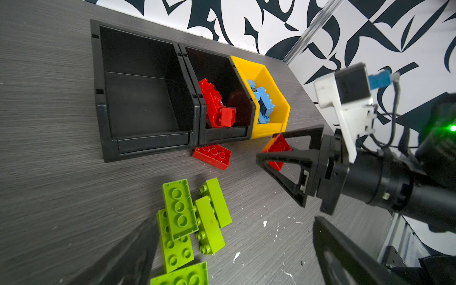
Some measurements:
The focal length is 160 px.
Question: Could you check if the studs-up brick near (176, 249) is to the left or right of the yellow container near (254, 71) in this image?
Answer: left

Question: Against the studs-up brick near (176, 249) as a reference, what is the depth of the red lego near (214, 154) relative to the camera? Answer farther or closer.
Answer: farther

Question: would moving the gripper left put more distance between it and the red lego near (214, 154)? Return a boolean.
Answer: false

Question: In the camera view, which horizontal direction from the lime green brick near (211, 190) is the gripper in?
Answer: right

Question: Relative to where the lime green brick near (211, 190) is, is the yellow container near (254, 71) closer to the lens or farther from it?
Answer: farther

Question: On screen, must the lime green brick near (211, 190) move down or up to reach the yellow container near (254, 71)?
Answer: up

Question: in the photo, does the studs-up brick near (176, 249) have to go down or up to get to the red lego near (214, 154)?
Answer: up

